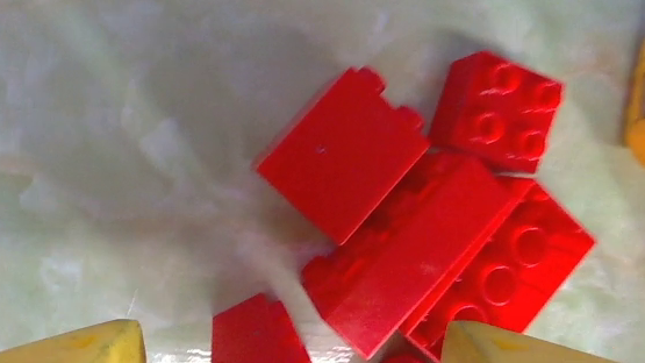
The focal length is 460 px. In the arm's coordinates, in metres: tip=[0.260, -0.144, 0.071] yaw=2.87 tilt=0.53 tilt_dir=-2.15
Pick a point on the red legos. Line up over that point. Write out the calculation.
Red legos: pixel (415, 243)
Where the gripper would land: (262, 258)
Offset right in the picture ≈ 0.040 m
Offset up in the picture ≈ 0.009 m
Picture right, in the arm's axes = (cos(yaw), sin(yaw)) = (cos(2.87), sin(2.87)) = (-0.963, 0.268)
Picture up, in the arm's axes = (-sin(yaw), cos(yaw)) = (-0.268, -0.963)
Move = offset right · picture right + offset up · picture up = 0.040 · (-0.963, 0.268) + 0.009 · (-0.268, -0.963) = (-0.041, 0.002) m
Goal = tip + move = (0.260, -0.144) + (-0.041, 0.002) = (0.219, -0.142) m
Length of the move = √((-0.041)² + 0.002²) = 0.041 m
Lined up already (within 0.02 m)? 0.041 ≥ 0.02, so no
